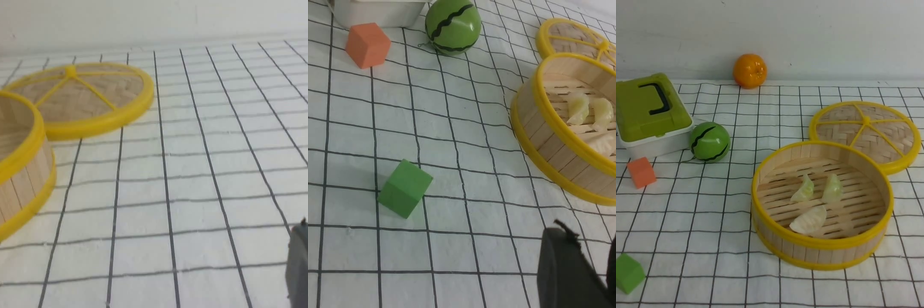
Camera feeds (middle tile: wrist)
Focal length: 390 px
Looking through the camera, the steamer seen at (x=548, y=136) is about 47.1 centimeters away.
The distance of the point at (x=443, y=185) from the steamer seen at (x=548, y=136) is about 14.5 centimeters.
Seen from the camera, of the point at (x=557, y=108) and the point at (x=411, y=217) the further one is the point at (x=557, y=108).
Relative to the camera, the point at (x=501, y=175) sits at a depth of 47.3 centimeters.
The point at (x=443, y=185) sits 42.0 centimeters from the camera.
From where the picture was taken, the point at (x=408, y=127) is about 44.8 centimeters away.
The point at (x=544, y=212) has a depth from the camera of 46.8 centimeters.
